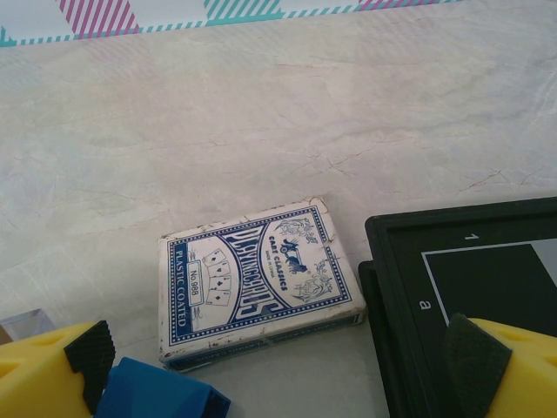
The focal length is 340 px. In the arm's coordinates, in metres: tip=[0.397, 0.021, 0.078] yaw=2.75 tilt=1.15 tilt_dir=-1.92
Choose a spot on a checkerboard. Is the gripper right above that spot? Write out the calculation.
Checkerboard: at (470, 279)
Where the gripper would land: (297, 393)
Gap right in the image ≈ 0.068 m
Gap up in the image ≈ 0.027 m
Image right, in the arm's axes = (cos(yaw), sin(yaw)) = (cos(2.75), sin(2.75)) = (-0.924, 0.382)
Image up, in the arm's axes = (-sin(yaw), cos(yaw)) = (-0.382, -0.924)
Move = gap right × image right + gap up × image up = 0.068 × (-0.924, 0.382) + 0.027 × (-0.382, -0.924) = (-0.073, 0.001) m
Target = tip + move = (0.397, 0.021) + (-0.073, 0.001) = (0.324, 0.022) m
Length of the move = √((-0.073)² + 0.001²) = 0.073 m
Lined up (within 0.02 m)? 0.073 ≥ 0.02, so no
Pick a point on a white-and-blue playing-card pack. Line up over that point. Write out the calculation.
White-and-blue playing-card pack: at (257, 279)
Where the gripper would land: (297, 393)
Gap right in the image ≈ -0.015 m
Gap up in the image ≈ 0.045 m
Image right, in the arm's axes = (cos(yaw), sin(yaw)) = (cos(2.75), sin(2.75)) = (-0.924, 0.382)
Image up, in the arm's axes = (-sin(yaw), cos(yaw)) = (-0.382, -0.924)
Move = gap right × image right + gap up × image up = -0.015 × (-0.924, 0.382) + 0.045 × (-0.382, -0.924) = (-0.003, -0.047) m
Target = tip + move = (0.397, 0.021) + (-0.003, -0.047) = (0.394, -0.026) m
Length of the move = √((-0.003)² + (-0.047)²) = 0.047 m
Lined up already (within 0.02 m)? 0.047 ≥ 0.02, so no
